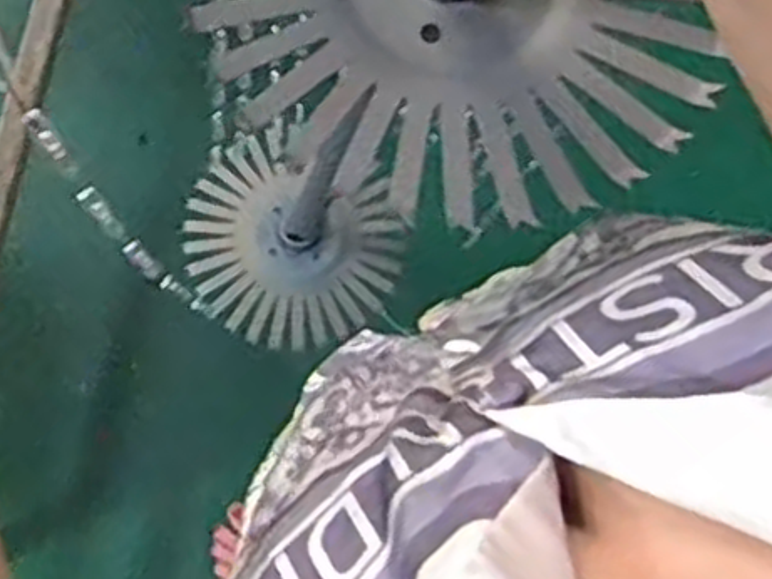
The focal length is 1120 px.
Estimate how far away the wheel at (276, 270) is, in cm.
103.6
